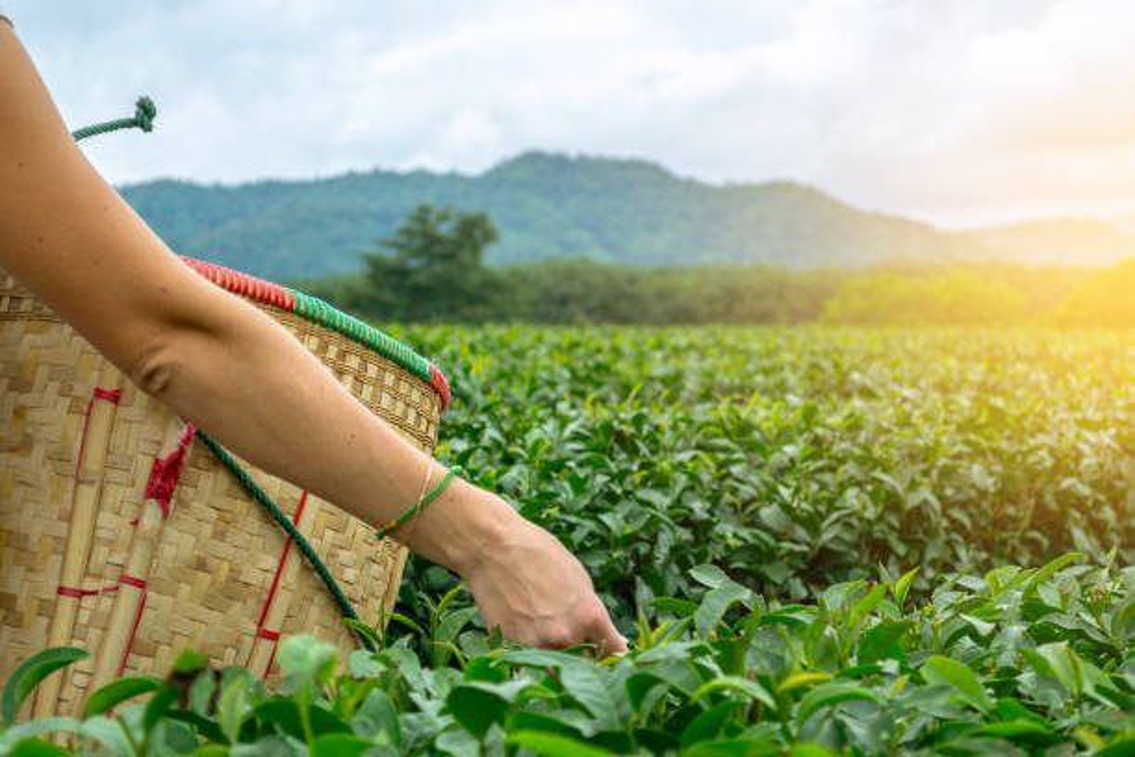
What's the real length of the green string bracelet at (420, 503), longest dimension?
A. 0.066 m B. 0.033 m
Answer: A
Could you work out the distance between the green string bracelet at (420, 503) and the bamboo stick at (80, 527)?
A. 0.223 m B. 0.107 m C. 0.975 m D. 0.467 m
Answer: A
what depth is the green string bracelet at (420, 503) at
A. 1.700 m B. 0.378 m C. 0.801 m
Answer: C
